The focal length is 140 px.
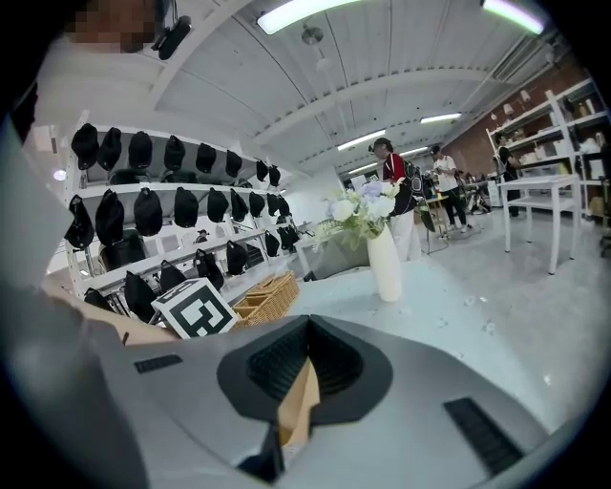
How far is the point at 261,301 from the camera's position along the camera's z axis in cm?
44.1

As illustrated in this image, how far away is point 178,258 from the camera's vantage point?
2.108ft

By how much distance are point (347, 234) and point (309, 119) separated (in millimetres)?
3049

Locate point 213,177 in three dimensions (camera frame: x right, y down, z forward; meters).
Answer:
(-0.927, -0.656, 1.172)

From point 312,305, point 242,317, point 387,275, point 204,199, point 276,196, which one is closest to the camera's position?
point 387,275

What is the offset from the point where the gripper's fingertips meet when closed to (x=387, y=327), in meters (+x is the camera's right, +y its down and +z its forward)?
(0.172, 0.121, 0.152)

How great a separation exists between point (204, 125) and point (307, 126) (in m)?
1.914

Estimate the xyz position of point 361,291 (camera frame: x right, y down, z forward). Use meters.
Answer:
(0.166, 0.149, 0.430)

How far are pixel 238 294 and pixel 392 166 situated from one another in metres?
1.838

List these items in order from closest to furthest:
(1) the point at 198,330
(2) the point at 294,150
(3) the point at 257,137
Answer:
(1) the point at 198,330
(3) the point at 257,137
(2) the point at 294,150

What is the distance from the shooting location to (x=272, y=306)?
40.8 centimetres

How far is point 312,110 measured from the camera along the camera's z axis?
1.850m

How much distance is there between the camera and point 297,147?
3.136m

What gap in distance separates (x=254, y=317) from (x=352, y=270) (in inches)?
29.64

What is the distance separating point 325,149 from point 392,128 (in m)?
1.965

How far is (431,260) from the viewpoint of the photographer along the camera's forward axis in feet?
1.350

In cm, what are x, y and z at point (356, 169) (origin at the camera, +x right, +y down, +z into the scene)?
(162.4, -257.4, 446.7)

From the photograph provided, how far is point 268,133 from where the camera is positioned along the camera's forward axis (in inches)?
85.94

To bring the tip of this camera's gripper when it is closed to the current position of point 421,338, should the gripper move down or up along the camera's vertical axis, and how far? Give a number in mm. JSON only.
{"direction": "down", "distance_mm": 116}

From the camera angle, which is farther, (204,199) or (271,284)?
(204,199)

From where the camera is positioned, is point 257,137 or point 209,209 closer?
point 209,209

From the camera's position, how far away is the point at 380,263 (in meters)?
0.318

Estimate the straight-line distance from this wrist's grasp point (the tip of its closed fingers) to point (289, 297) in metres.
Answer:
0.424

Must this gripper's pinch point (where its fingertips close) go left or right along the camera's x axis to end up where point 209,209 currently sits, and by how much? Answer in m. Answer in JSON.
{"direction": "left", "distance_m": 0.669}

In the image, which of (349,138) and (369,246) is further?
(349,138)

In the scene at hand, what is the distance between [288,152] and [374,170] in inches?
117.85

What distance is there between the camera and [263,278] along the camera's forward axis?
1201 mm
